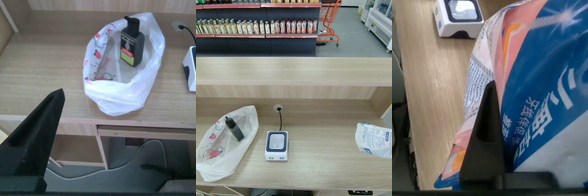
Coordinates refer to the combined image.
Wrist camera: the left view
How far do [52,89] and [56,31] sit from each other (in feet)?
0.84

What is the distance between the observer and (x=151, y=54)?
55.0 cm

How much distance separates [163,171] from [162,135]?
60.2 cm

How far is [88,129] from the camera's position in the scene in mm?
547

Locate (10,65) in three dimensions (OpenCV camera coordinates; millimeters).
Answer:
(-263, -97, 578)

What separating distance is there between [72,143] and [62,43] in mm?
603

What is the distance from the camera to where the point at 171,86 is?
1.601ft

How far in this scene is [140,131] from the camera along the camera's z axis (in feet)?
1.70

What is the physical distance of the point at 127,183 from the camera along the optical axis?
1.00 meters

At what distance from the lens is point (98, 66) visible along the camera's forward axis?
1.774 feet

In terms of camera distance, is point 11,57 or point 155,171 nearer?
point 11,57

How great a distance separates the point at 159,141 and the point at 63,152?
0.59 meters

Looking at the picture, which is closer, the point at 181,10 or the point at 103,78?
the point at 103,78

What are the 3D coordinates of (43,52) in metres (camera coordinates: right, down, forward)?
(-0.173, -0.146, 0.603)

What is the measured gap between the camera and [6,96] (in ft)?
1.68

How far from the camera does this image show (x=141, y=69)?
52.8cm

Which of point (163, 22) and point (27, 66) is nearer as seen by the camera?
point (27, 66)
